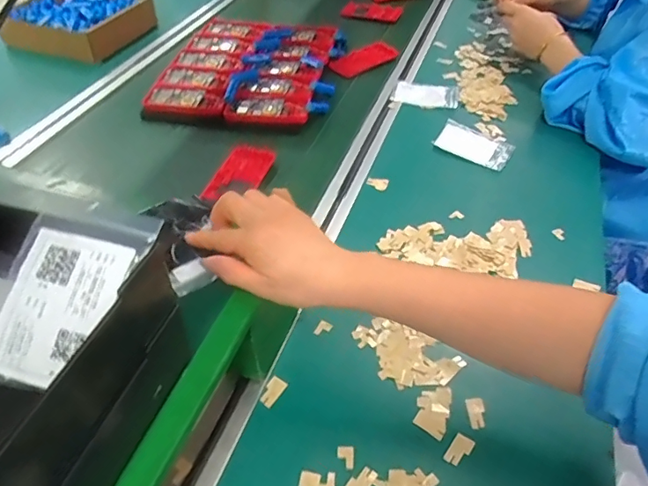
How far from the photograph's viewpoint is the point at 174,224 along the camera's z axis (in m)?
0.460

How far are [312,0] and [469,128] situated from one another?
26.86 inches

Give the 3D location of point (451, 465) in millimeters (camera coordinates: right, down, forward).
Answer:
(104, 182, 419)

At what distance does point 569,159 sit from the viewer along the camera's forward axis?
0.735 m

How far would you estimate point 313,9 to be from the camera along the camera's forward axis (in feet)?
4.136

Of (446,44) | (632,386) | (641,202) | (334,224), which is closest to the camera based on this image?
(632,386)

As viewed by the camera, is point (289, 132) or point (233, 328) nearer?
point (233, 328)

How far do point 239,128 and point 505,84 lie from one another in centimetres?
44.5

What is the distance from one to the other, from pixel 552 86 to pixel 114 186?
0.670 m

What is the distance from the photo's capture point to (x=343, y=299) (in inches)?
15.33

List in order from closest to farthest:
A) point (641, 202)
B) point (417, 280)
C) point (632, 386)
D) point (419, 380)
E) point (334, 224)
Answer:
point (632, 386)
point (417, 280)
point (419, 380)
point (334, 224)
point (641, 202)

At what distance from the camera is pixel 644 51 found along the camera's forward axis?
680 mm

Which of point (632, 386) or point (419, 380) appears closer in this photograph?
point (632, 386)

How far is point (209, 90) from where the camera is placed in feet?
2.645

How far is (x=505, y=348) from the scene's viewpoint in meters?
0.378

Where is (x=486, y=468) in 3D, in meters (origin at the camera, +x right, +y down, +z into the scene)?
(0.133, 0.184, 0.416)

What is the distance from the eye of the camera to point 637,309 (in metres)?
0.329

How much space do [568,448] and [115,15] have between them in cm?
94.9

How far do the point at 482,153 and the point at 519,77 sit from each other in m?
0.264

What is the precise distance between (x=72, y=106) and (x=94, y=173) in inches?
4.53

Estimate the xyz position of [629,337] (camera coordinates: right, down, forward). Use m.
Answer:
(0.193, 0.060, 0.318)

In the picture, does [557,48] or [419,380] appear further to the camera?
[557,48]

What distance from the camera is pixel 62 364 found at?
277 millimetres
